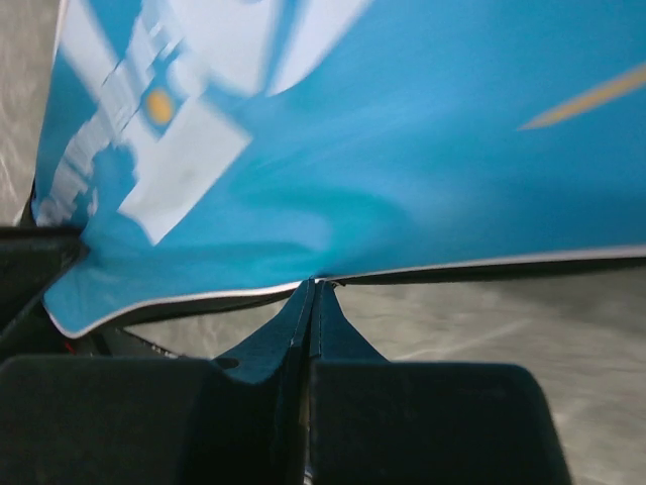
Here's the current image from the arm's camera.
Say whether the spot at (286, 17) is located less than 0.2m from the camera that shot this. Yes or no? Yes.
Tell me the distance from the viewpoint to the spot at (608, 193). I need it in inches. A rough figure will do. 4in.
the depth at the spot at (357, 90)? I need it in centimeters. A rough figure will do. 13cm.
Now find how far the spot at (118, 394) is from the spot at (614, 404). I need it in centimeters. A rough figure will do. 17cm.
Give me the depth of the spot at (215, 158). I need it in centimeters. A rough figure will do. 16cm.
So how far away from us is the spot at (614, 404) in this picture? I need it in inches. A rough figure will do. 6in.
